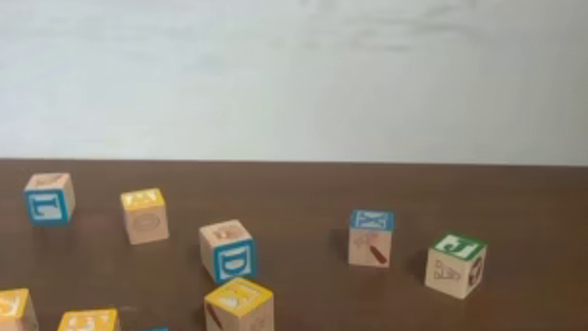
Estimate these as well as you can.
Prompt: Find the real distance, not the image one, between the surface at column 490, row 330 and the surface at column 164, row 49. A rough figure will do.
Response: Measured in 3D, the distance from the surface at column 490, row 330 to the surface at column 164, row 49 is 38 cm.

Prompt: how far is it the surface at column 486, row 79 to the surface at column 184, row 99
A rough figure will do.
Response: The segment joining the surface at column 486, row 79 and the surface at column 184, row 99 has a length of 29 cm.

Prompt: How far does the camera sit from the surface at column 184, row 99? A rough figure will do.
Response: The surface at column 184, row 99 sits 61 cm from the camera.

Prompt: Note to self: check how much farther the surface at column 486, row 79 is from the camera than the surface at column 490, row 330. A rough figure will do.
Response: The surface at column 486, row 79 is more remote from the camera than the surface at column 490, row 330 by 21 cm.

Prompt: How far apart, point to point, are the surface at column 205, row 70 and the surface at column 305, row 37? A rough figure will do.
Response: Between the surface at column 205, row 70 and the surface at column 305, row 37, the distance is 10 cm.

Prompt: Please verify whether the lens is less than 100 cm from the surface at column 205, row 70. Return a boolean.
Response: true

